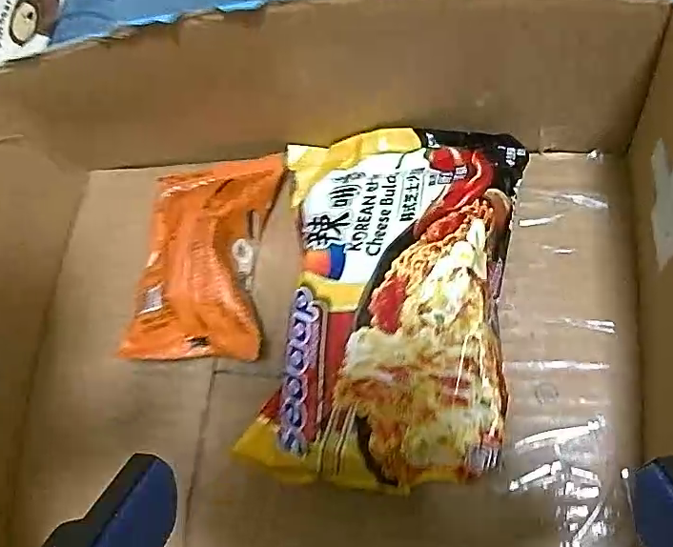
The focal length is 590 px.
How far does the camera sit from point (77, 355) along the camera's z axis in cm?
30.4

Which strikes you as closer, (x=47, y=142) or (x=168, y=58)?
(x=168, y=58)

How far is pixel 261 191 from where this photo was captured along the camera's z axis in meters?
0.290

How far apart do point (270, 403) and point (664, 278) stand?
0.561 ft

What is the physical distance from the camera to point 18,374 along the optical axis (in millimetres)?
297

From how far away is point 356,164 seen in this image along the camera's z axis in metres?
0.278

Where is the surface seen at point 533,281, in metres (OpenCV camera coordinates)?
(0.085, 0.003, 0.245)

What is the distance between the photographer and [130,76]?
263mm

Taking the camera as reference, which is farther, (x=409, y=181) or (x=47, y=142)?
(x=47, y=142)

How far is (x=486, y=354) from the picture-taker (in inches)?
8.65

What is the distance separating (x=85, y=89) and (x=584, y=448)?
0.950 feet

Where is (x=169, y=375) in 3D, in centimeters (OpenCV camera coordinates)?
(-8.5, 5.1, 28.6)

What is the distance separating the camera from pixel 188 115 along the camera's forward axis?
0.946 ft

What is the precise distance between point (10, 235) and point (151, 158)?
9.4 cm

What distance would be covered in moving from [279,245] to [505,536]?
16.9cm

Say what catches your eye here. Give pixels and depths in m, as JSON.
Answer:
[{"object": "noodle packet", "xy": [408, 316], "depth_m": 0.226}, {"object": "orange snack packet", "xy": [203, 269], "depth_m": 0.264}]

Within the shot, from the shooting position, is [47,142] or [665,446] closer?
[665,446]

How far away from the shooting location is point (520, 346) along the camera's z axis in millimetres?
238
